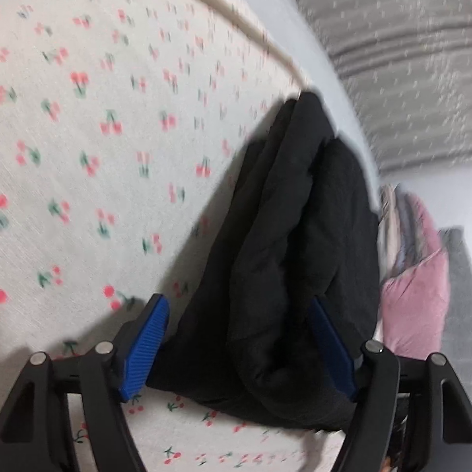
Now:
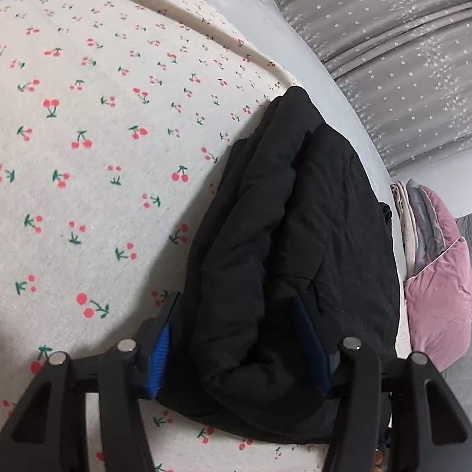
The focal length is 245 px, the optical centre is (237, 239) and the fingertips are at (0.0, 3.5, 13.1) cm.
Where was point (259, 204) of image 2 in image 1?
[284, 207]
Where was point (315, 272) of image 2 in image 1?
[331, 278]
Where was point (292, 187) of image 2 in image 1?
[309, 193]
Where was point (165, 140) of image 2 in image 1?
[191, 130]
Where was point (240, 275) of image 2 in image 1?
[267, 277]
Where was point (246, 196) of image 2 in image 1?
[274, 198]
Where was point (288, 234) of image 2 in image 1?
[308, 240]
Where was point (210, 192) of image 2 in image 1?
[230, 186]
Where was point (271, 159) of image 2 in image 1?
[292, 162]
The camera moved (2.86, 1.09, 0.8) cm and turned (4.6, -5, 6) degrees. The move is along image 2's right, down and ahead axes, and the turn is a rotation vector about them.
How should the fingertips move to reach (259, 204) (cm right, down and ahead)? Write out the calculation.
In image 1: (284, 207)
Lens distortion: small
Without the rotation = (284, 207) rotated by (-4.6, 5, -6) degrees = (303, 220)
Shift in x = 303 - 259 = 44 px
Pixels from centre = 303 - 237 = 66 px
Depth = (focal length × move right - pixels from centre × move ahead) / shift = (245 × 2.86 - 66 × 0.8) / 44 = (700.7 - 52.8) / 44 = 647.9 / 44 = 14.7 cm
Right of the camera = (x - centre x) × depth / focal length = (259 - 237) × 14.7 / 245 = 1.3 cm
Down from the camera = (y - centre y) × depth / focal length = (204 - 239) × 14.7 / 245 = -2.1 cm
From the fingertips = (right, down, depth) - fingertips = (1.3, -2.1, 14.7) - (0.0, 3.5, 13.1) = (1.3, -5.6, 1.6) cm
If I closed now, would that point be between the fingertips? no
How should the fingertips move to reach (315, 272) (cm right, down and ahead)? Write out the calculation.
In image 1: (331, 278)
Lens distortion: small
Without the rotation = (331, 278) rotated by (-4.6, 5, -6) degrees = (363, 289)
Shift in x = 363 - 315 = 48 px
Pixels from centre = 363 - 237 = 126 px
Depth = (focal length × move right - pixels from centre × move ahead) / shift = (245 × 2.86 - 126 × 0.8) / 48 = (700.7 - 100.8) / 48 = 599.9 / 48 = 12.5 cm
Right of the camera ≈ 4.1 cm
Down from the camera ≈ 1.8 cm
From the fingertips = (right, down, depth) - fingertips = (4.1, 1.8, 12.5) - (0.0, 3.5, 13.1) = (4.1, -1.7, -0.6) cm
If I closed now, would that point be between the fingertips? no
